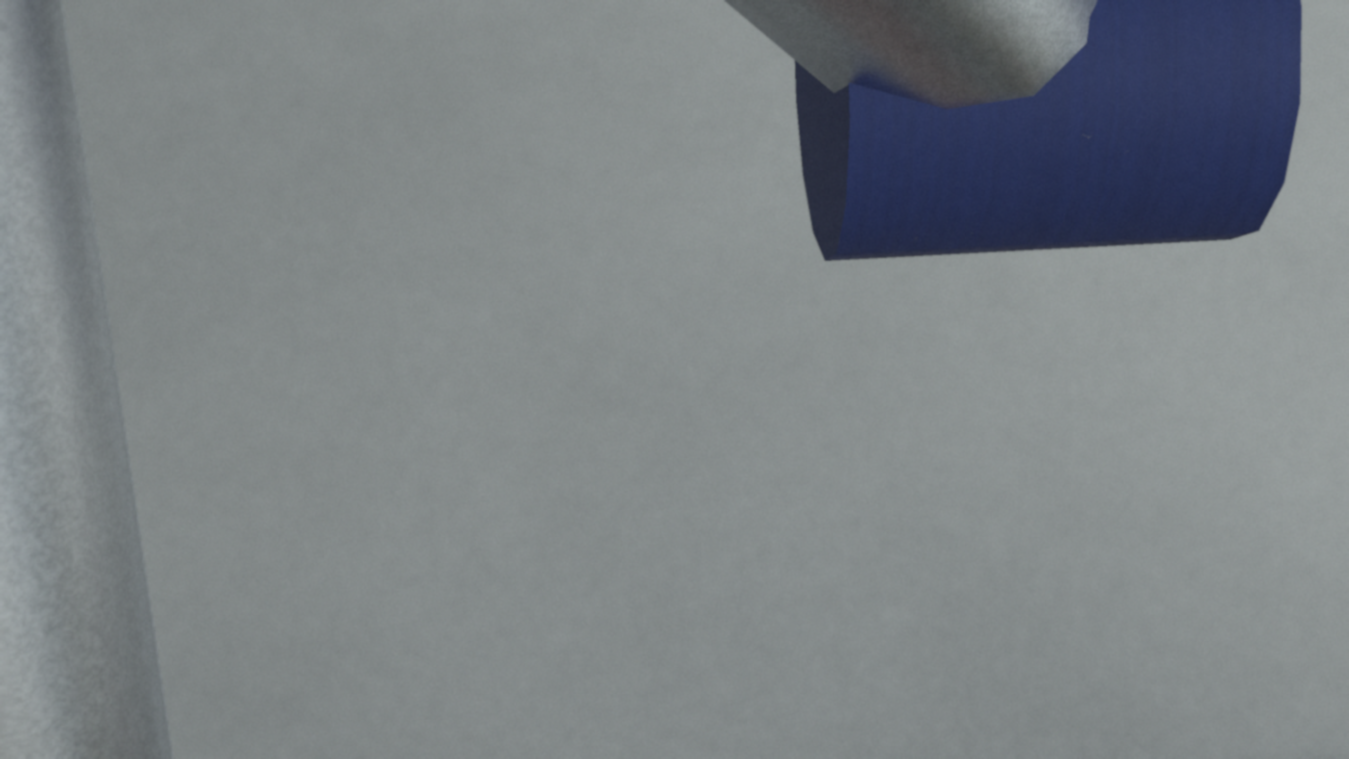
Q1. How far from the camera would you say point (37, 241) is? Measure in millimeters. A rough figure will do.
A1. 194 millimeters

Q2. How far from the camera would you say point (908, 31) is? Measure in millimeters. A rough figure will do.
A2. 277 millimeters

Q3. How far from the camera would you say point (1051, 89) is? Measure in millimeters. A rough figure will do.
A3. 293 millimeters

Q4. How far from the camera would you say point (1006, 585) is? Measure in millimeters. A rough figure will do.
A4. 520 millimeters

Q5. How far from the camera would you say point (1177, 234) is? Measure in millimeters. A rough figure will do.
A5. 314 millimeters

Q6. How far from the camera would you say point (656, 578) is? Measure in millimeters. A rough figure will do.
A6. 520 millimeters

